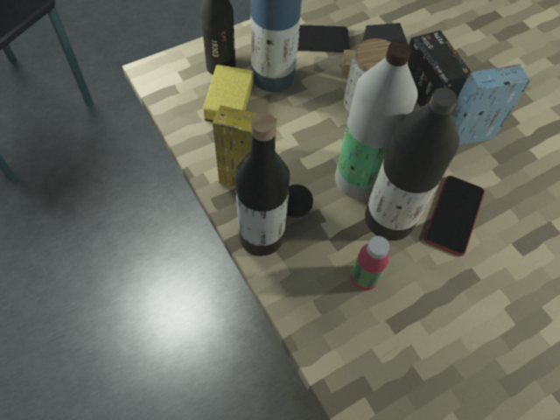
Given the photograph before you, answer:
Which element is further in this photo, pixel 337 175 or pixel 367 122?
pixel 337 175

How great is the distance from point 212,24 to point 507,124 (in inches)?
23.43

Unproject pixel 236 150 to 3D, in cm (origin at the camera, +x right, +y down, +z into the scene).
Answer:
(-6.8, -9.5, 84.6)

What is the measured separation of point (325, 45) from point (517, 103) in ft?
1.325

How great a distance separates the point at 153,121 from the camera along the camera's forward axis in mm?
1023

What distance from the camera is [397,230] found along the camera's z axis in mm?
873

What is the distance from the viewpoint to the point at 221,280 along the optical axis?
1.630 meters

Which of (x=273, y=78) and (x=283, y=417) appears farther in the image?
(x=283, y=417)

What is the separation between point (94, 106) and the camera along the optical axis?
6.369ft

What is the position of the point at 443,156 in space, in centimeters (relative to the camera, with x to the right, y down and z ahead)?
(21.4, -7.1, 70.2)

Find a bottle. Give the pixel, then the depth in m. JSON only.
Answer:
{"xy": [413, 167], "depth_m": 0.722}

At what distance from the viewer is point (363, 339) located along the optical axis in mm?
821

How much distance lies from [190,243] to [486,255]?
100.8cm

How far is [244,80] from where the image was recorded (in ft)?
3.355

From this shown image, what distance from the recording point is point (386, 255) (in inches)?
30.71

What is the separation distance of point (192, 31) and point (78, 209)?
884 mm

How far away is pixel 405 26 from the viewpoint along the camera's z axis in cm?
116.5

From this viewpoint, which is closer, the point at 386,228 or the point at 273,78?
the point at 386,228
